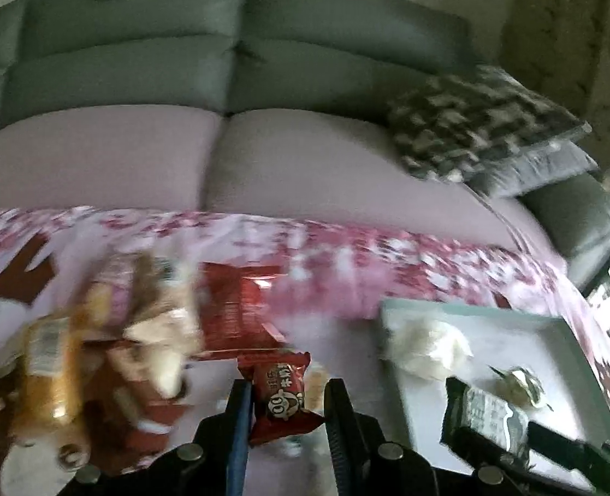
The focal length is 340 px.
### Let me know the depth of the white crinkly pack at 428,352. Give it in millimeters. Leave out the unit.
245

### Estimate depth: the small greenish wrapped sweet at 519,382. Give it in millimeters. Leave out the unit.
254

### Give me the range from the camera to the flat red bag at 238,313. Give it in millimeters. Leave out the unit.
251

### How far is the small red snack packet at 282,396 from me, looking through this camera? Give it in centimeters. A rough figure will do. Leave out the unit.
11

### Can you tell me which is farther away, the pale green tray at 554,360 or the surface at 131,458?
pale green tray at 554,360

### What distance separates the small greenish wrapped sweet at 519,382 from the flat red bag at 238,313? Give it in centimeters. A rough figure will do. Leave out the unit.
27

